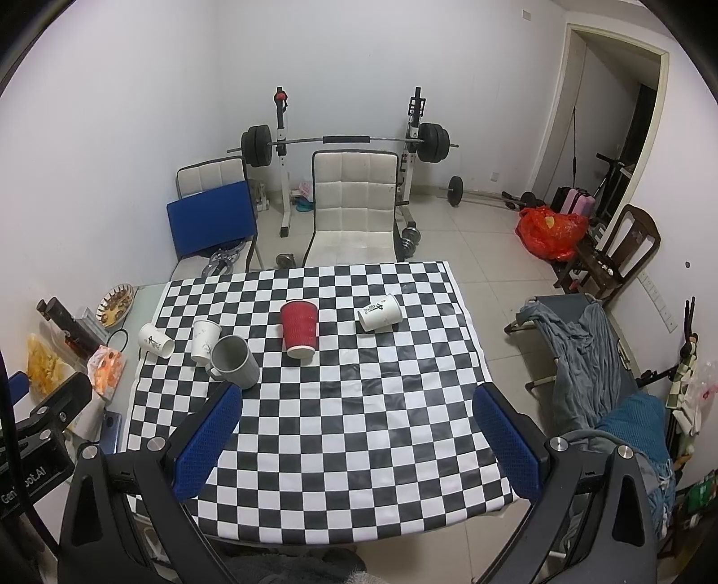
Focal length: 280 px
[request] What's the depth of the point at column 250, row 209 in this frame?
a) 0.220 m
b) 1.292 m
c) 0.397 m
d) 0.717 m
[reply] b
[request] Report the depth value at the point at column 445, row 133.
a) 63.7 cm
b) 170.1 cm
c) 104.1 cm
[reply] b
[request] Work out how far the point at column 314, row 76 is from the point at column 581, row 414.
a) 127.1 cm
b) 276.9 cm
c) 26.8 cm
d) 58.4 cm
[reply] b
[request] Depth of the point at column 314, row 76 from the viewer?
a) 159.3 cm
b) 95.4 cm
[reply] a
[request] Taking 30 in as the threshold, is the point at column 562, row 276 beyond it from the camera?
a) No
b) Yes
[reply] b
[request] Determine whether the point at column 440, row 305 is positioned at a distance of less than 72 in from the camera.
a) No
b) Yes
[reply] b
